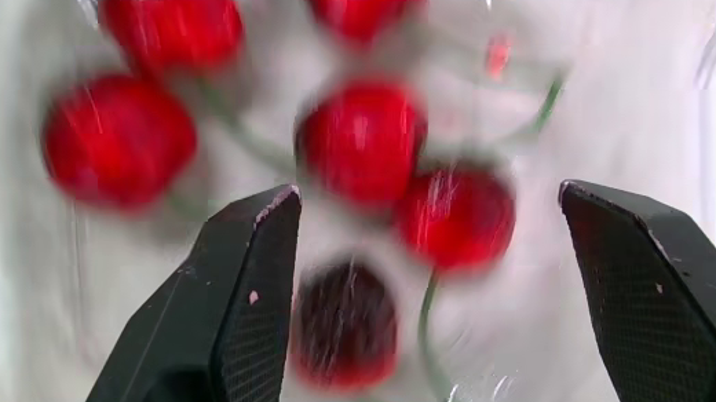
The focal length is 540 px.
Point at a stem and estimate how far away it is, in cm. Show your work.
Pixel: (256, 145)
Edge pixels: (197, 87), (292, 175)
Apparent size = √((292 − 197)² + (175 − 87)²) = 129 px
Real size ≈ 3.2 cm
Distance from the camera = focal length × real size / apparent size = 540 × 3.2 / 129 = 13.4 cm
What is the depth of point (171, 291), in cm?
6.7
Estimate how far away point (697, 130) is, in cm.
15.6
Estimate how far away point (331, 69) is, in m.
0.138
